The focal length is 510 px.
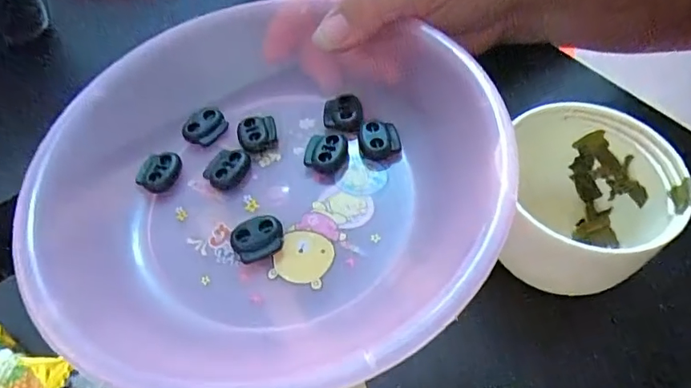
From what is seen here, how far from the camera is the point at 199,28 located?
254mm

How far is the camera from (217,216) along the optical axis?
225mm

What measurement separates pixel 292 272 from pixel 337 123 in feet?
0.253

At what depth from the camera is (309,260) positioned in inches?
8.18

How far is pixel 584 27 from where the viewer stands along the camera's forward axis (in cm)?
30.3

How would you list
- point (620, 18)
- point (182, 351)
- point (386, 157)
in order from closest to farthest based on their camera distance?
1. point (182, 351)
2. point (386, 157)
3. point (620, 18)

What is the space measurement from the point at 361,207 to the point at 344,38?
0.259 ft

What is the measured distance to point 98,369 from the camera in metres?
0.157

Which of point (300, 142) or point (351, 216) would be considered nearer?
point (351, 216)

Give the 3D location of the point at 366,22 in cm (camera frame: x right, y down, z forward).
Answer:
(1.0, -7.9, 23.1)

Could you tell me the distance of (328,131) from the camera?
24.2cm

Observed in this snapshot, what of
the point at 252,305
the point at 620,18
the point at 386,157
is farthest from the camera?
the point at 620,18

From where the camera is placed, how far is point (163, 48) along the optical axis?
0.833ft

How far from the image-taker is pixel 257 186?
231 mm

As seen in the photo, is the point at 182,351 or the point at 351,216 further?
the point at 351,216

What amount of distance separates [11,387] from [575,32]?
1.079 ft

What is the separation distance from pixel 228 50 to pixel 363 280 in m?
0.145

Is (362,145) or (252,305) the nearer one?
(252,305)

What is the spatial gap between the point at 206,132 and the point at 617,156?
0.187m

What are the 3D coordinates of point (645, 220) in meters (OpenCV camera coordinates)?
(0.120, 0.011, 0.204)

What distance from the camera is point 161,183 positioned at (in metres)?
0.236

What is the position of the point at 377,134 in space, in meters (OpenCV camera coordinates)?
(0.015, -0.027, 0.232)

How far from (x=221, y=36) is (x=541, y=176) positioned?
172 mm
